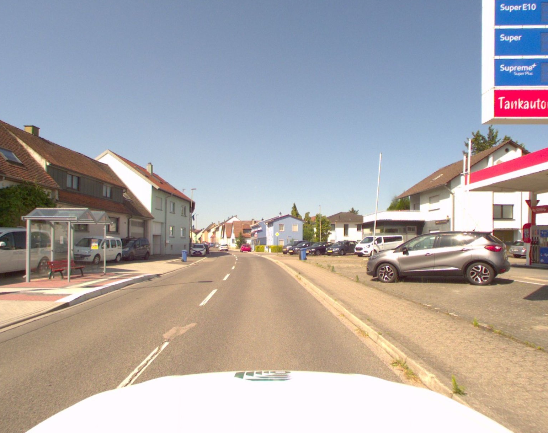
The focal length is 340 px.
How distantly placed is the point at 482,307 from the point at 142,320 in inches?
263

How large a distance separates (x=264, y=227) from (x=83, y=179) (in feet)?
163

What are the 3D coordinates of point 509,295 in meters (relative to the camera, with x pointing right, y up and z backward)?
(5.24, -1.76, -7.88)

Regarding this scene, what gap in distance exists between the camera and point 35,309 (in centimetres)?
757

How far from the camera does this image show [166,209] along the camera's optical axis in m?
38.9

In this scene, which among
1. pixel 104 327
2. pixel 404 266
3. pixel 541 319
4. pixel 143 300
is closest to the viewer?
pixel 541 319

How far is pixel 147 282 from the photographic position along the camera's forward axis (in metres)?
13.7

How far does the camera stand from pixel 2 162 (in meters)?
17.6

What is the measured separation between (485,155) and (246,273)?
26.0 metres

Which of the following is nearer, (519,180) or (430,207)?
(519,180)

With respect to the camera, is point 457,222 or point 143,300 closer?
point 143,300

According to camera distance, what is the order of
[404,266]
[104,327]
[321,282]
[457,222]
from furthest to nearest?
1. [457,222]
2. [321,282]
3. [404,266]
4. [104,327]

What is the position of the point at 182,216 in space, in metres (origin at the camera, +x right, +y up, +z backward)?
(-12.04, -0.07, -44.74)

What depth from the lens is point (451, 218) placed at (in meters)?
31.5

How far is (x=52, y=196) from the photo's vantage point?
2034cm

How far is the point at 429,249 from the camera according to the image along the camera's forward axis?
34.9ft

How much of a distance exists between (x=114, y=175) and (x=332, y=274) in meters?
28.2

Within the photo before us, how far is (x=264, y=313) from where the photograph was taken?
724 centimetres

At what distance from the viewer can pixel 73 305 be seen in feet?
28.2

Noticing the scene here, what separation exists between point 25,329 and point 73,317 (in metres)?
1.12

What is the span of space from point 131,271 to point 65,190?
9.08 meters

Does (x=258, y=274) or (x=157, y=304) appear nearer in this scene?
(x=157, y=304)

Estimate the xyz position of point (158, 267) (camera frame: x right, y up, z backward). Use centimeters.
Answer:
(-736, -321, -2132)
